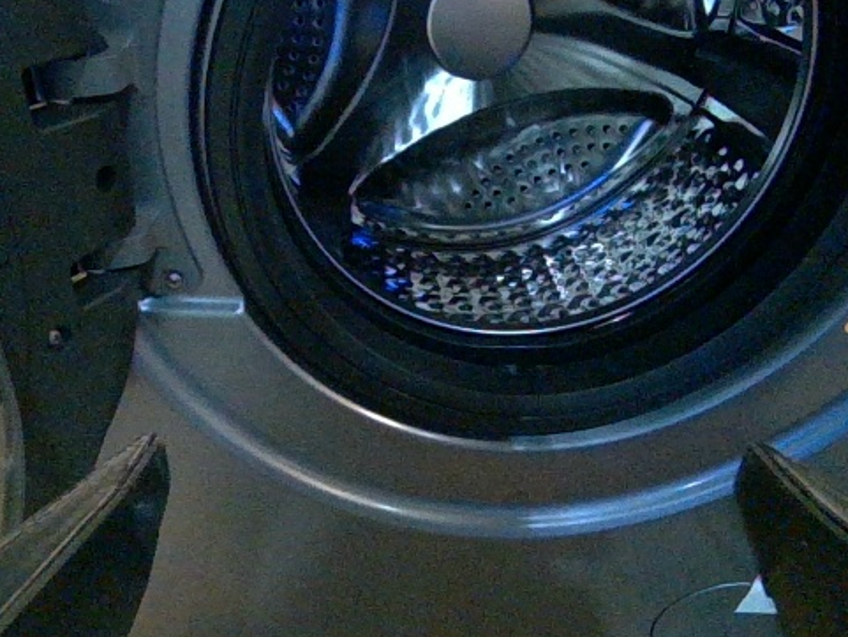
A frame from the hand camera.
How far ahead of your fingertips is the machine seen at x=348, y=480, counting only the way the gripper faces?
Estimated 10.7 inches.

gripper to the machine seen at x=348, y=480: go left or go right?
Left for the machine seen at x=348, y=480.

